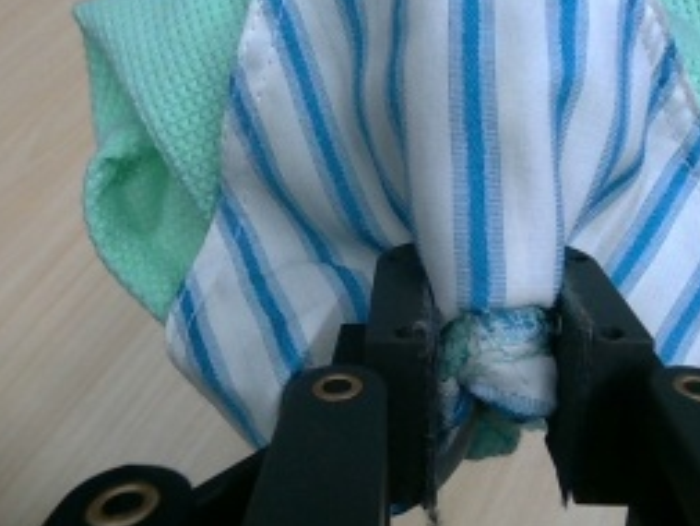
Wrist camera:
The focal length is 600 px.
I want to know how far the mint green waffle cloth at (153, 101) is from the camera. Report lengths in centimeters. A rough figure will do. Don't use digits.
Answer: Twelve centimetres.
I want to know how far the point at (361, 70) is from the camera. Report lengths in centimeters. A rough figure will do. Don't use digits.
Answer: Ten centimetres.
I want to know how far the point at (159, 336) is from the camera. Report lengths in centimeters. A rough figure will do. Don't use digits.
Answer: Twenty-eight centimetres.
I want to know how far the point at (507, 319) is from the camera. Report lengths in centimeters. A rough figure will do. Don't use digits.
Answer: Nine centimetres.
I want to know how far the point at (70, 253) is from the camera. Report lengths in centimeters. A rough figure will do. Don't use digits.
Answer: Thirty centimetres.
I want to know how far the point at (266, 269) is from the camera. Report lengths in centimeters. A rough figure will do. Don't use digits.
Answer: Eleven centimetres.
